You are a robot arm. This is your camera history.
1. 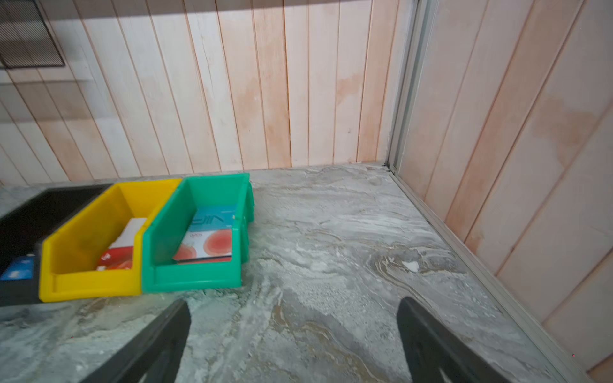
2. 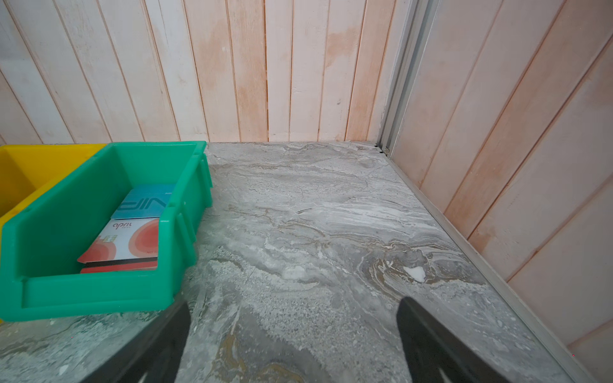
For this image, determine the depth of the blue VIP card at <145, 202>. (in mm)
269 millimeters.
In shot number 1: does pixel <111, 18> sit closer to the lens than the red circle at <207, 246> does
no
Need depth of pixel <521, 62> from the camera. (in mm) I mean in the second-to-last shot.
Maybe 285 millimeters.
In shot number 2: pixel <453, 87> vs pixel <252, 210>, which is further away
Pixel <453, 87> lies farther out.
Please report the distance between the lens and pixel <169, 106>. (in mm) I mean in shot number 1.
I'd estimate 528 millimeters.
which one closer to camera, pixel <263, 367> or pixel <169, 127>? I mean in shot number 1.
Pixel <263, 367>, by the look of it.
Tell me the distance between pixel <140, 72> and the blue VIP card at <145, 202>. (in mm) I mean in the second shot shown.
Approximately 295 millimeters.
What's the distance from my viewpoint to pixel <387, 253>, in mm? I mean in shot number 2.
250 millimeters from the camera.
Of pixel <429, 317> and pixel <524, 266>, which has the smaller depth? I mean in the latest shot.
Looks like pixel <429, 317>.
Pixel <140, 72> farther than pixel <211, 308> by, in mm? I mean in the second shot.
Pixel <140, 72> is farther by 221 millimeters.
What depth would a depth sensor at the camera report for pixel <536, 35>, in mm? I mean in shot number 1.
It's 266 millimeters away.
